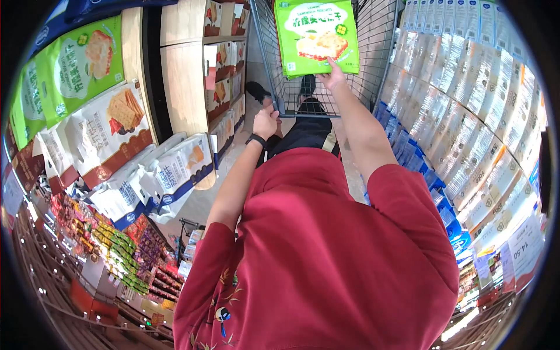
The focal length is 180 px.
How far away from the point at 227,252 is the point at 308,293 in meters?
0.183

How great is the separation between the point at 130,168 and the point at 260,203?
0.515 meters

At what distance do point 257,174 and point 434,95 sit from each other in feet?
2.660

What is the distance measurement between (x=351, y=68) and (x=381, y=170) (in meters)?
0.475

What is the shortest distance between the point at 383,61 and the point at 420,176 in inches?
43.80

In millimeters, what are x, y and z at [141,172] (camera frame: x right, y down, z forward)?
(-499, -2, 517)

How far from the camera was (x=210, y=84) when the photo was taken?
0.593 metres

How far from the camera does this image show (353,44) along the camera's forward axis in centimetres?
48.8

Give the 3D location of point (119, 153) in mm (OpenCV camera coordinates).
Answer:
(-574, -70, 460)

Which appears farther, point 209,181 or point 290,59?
point 209,181

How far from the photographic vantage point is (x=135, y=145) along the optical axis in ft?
1.707

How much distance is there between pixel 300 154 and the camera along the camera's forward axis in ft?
1.599

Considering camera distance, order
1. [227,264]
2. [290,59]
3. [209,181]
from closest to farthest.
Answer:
[227,264], [290,59], [209,181]

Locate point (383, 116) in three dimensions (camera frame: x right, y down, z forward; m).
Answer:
(0.688, -0.373, 0.995)

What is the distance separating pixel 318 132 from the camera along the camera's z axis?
0.540m

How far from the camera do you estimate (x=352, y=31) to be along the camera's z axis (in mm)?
463

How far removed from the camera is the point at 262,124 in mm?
483

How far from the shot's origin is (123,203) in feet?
1.561

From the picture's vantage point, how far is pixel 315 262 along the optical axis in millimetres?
228

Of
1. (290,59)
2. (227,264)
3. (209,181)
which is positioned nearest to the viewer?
(227,264)

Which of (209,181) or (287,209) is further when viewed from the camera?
(209,181)

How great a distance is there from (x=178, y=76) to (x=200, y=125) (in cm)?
23.5
